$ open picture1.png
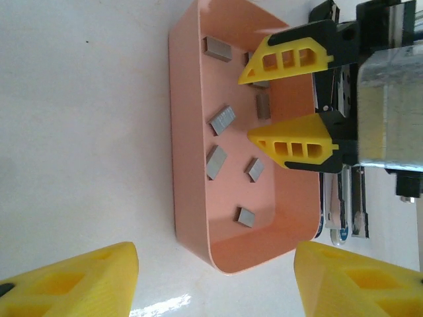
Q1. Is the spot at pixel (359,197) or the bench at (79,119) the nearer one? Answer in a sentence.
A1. That's the bench at (79,119).

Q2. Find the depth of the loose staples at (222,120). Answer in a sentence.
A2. It's roughly 21.1cm from the lens.

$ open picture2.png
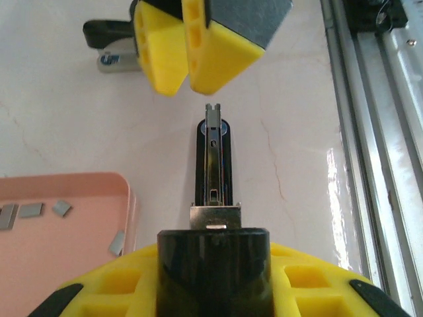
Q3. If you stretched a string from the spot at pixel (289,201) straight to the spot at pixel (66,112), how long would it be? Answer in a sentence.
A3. I get 28.9cm.

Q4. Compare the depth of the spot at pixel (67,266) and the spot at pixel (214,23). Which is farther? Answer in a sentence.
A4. The spot at pixel (67,266) sits farther back.

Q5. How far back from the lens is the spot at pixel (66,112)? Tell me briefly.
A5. Approximately 32.9cm.

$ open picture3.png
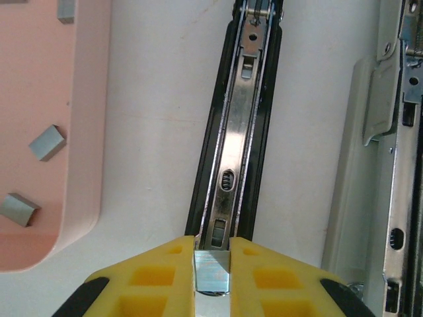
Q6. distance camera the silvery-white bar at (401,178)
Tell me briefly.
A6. About 11.2cm.

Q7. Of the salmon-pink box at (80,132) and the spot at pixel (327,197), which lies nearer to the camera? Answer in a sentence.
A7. The salmon-pink box at (80,132) is nearer the lens.

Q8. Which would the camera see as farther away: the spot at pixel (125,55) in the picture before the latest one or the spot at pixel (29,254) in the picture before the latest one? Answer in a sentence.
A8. The spot at pixel (125,55) in the picture before the latest one is the more distant one.

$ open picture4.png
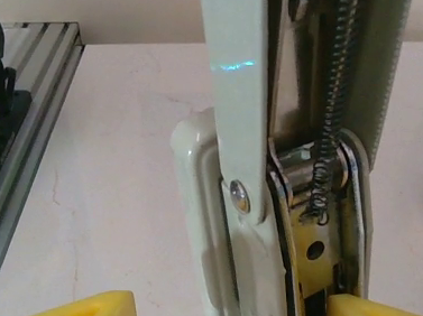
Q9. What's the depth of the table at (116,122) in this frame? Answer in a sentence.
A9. It's 45.7cm away.

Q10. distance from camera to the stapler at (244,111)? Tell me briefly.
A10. 6.6cm or so.

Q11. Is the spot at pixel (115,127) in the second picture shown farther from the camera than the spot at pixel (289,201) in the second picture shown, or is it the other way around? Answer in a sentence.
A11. The spot at pixel (115,127) in the second picture shown is the farther one.

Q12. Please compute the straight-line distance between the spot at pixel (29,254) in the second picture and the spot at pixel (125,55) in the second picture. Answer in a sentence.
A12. It comes to 26.0cm.

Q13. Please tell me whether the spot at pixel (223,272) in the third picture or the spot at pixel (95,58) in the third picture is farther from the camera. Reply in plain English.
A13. The spot at pixel (95,58) in the third picture, by depth.

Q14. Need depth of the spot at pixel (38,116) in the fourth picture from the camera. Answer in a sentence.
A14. It's about 46.5cm away.

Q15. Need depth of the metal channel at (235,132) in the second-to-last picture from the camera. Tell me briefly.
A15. Estimated at 12.1cm.

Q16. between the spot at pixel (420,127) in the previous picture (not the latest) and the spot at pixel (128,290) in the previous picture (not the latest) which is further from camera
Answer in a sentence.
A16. It's the spot at pixel (420,127) in the previous picture (not the latest).

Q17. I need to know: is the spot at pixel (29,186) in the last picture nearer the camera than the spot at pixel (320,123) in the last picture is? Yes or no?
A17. no

